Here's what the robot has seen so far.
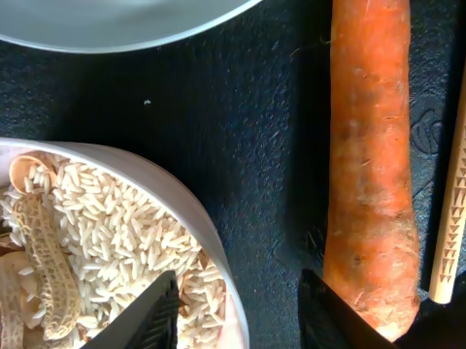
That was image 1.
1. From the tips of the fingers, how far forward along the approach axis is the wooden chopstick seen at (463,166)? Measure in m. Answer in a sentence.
The remaining forward travel before the fingers are even with the wooden chopstick seen at (463,166) is 0.029m.
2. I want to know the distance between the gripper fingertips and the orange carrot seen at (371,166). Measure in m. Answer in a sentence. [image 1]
The orange carrot seen at (371,166) lies roughly 0.054m from the fingertips.
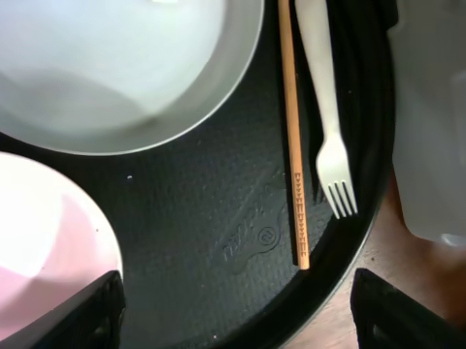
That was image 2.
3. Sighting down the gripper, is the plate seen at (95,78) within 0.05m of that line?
Nope.
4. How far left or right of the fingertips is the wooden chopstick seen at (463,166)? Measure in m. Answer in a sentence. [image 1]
The left/right displacement of the wooden chopstick seen at (463,166) relative to the tool tip is 0.079m right.
